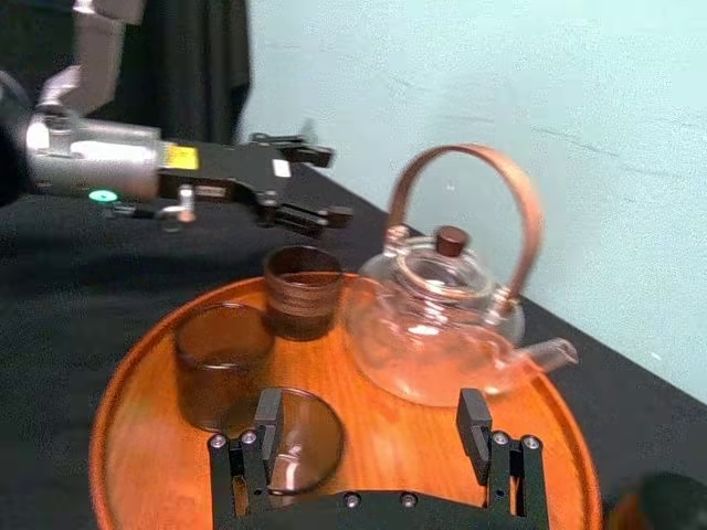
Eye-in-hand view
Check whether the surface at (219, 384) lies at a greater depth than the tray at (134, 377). no
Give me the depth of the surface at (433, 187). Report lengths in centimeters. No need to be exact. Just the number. 61
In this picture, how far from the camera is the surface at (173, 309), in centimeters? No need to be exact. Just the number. 39
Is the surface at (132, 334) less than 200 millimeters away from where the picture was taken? no
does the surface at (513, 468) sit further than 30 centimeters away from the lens no
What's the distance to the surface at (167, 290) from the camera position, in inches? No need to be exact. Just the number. 16
